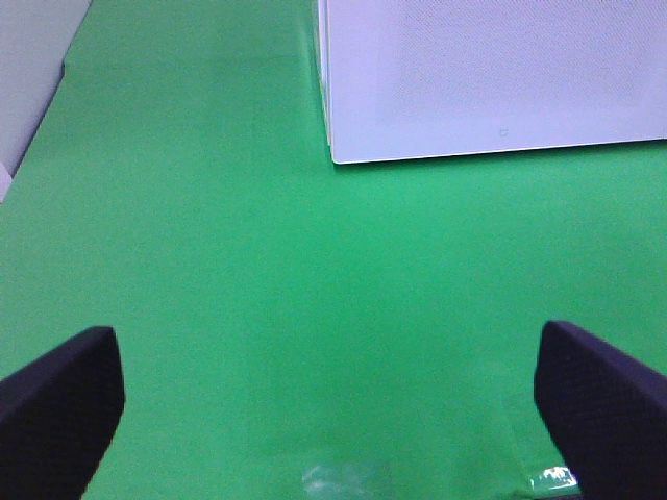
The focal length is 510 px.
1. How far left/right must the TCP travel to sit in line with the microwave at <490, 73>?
From here, 15.4 centimetres right.
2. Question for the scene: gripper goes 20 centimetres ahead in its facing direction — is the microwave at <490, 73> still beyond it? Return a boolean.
True
